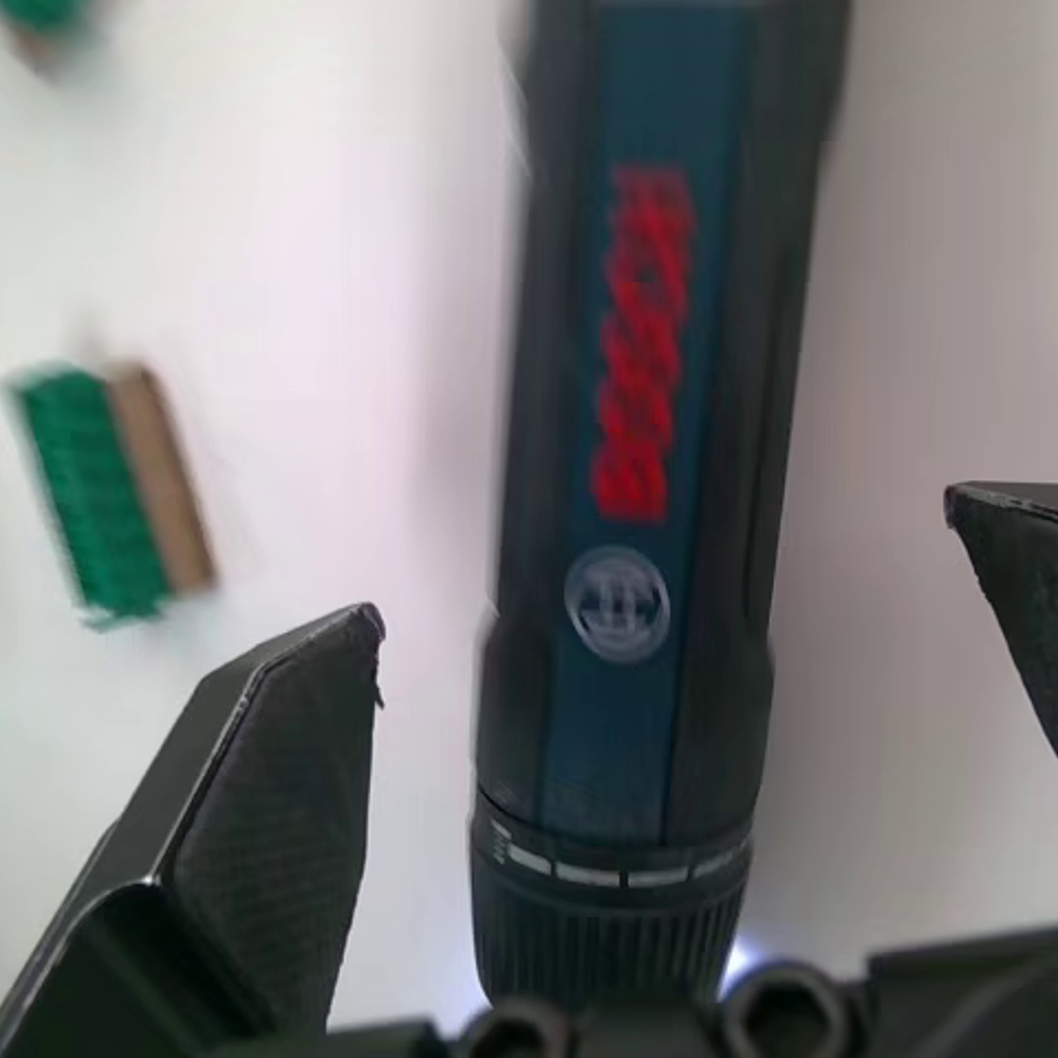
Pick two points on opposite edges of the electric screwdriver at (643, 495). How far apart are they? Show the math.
Physical size ≈ 3.0 cm
Edges: (506, 480), (779, 511)
Size in pixels = √((779 - 506)² + (511 - 480)²) = 275 px
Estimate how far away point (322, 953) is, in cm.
7.8
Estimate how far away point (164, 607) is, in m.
0.15
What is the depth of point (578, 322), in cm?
8.7
